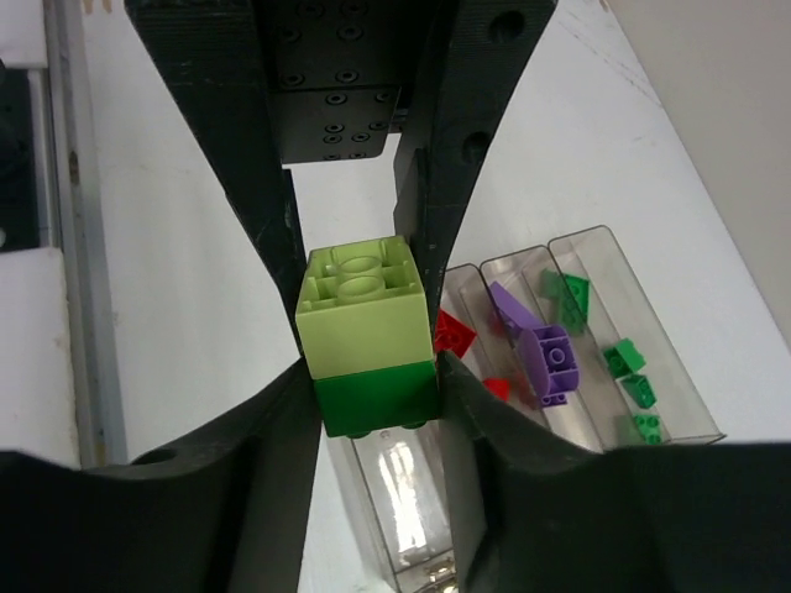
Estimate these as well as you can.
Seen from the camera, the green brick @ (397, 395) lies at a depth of 13 cm.
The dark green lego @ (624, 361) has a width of 3 cm.
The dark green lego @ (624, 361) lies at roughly 48 cm from the camera.
